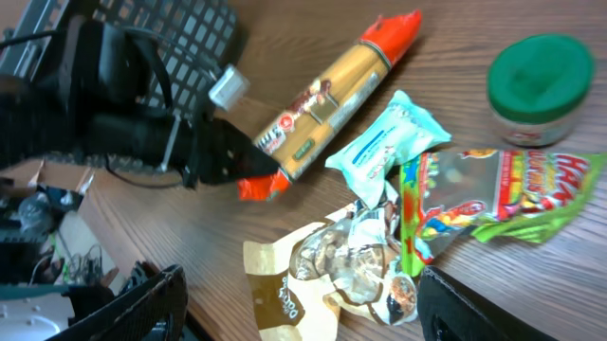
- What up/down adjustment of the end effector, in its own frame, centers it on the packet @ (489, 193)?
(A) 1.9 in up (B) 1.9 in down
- (B)
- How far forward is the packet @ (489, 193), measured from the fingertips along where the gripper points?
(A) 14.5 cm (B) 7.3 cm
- (A)
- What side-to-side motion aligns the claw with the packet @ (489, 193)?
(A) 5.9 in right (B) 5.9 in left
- (A)
